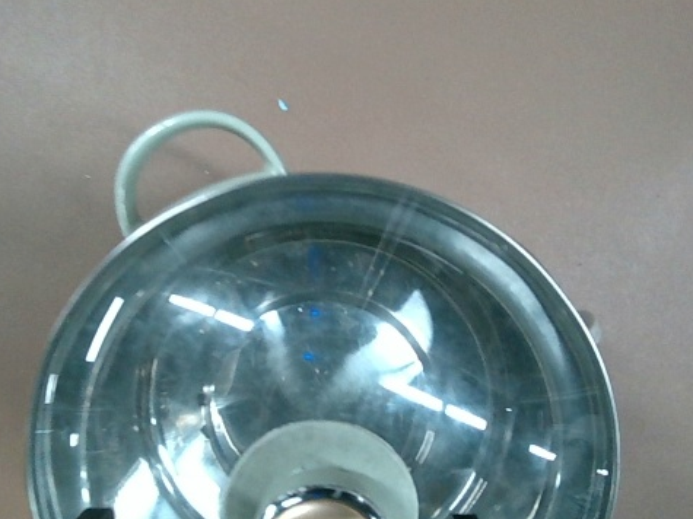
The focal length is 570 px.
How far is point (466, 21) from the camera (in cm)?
32.9
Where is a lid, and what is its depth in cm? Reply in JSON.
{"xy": [350, 301], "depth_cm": 27.8}
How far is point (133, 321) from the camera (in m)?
0.23
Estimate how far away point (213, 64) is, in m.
0.33
